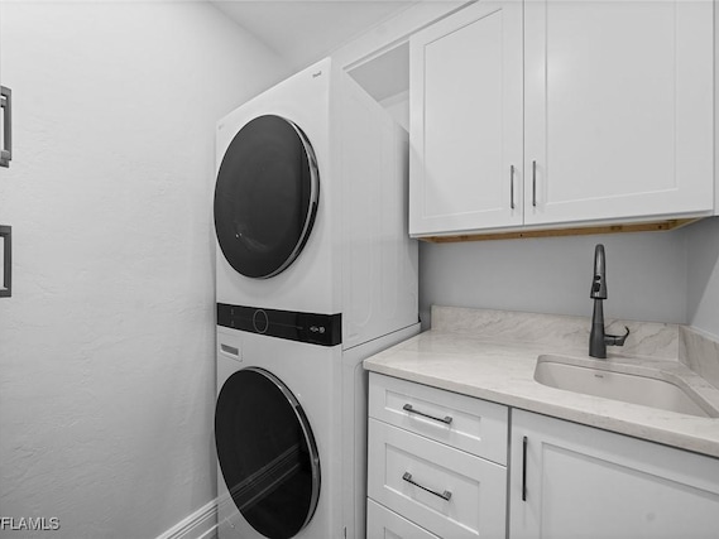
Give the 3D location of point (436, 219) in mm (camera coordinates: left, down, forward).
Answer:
(-348, -225, 1428)

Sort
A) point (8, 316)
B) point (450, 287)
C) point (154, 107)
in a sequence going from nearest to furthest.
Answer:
point (8, 316), point (154, 107), point (450, 287)

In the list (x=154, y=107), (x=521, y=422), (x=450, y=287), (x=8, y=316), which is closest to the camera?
(x=521, y=422)

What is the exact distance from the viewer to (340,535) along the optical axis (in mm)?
1140

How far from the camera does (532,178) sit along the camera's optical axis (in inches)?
46.8

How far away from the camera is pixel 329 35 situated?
1.85 metres

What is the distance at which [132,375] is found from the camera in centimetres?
136

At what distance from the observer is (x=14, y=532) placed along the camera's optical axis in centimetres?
111

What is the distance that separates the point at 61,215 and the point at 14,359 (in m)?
0.49

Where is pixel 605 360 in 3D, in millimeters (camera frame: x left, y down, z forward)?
(-977, 361, 1228)

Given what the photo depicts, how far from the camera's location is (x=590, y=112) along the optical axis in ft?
3.52

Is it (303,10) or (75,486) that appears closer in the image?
(75,486)

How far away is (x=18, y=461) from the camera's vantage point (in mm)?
1114

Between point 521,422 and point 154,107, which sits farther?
point 154,107

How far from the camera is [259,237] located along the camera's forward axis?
126 cm

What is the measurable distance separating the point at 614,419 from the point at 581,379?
0.57 meters

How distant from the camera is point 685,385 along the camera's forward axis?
98cm

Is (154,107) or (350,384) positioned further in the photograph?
(154,107)

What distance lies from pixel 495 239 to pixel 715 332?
84 centimetres

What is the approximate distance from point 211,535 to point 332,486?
0.97 metres

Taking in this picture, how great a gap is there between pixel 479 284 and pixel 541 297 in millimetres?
304

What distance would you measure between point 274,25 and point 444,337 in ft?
6.20

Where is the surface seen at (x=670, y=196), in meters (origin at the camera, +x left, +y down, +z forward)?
(-0.96, -0.23, 0.95)
